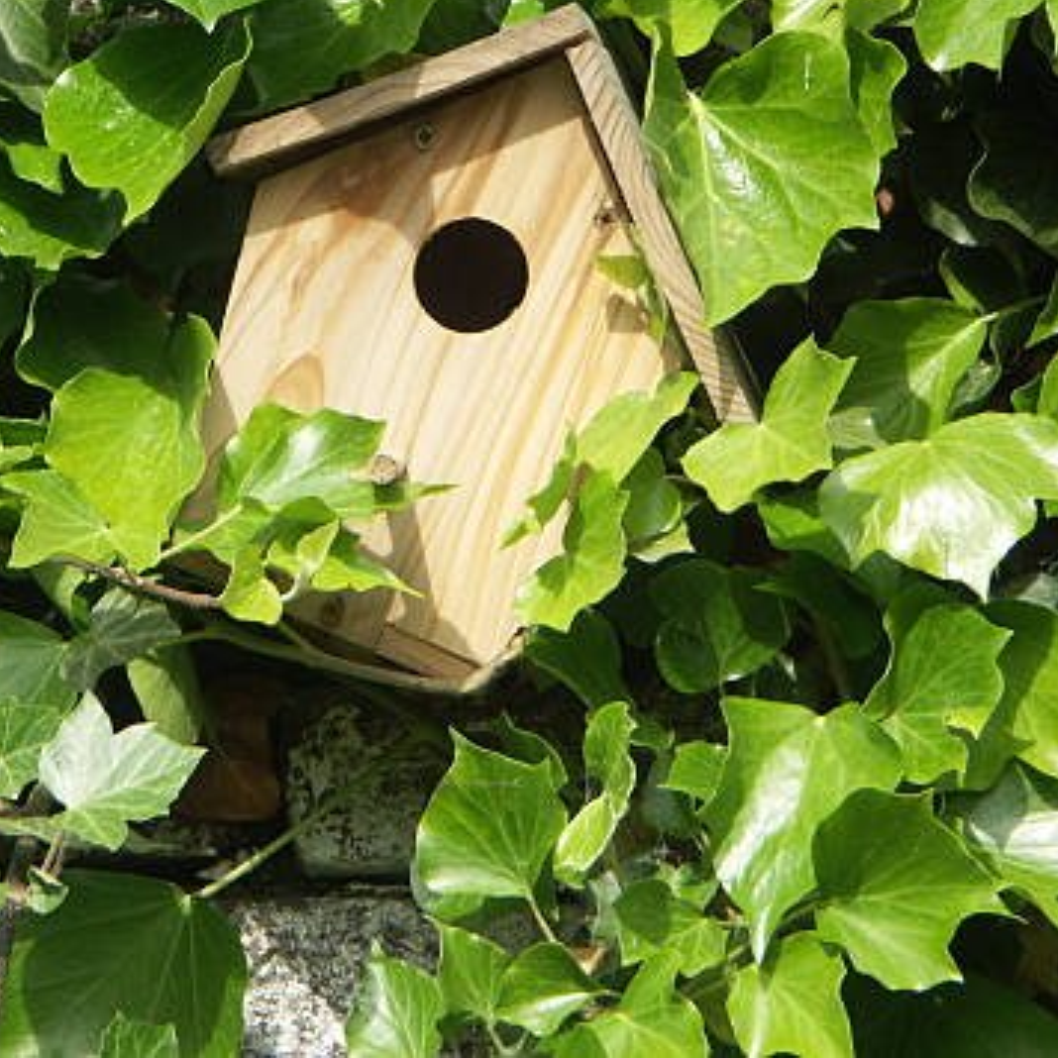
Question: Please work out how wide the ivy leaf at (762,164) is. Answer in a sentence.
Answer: To fit around the ivy leaf at (762,164), the fingers should spread 74 millimetres.

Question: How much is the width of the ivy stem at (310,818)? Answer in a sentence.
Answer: To fit around the ivy stem at (310,818), the fingers should spread 3 millimetres.

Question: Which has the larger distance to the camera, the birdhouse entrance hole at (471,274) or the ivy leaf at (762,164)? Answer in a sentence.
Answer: Of the birdhouse entrance hole at (471,274) and the ivy leaf at (762,164), the one with the larger depth is the birdhouse entrance hole.

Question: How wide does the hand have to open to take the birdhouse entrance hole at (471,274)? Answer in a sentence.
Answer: Width-wise, the birdhouse entrance hole at (471,274) comes in at 35 millimetres.

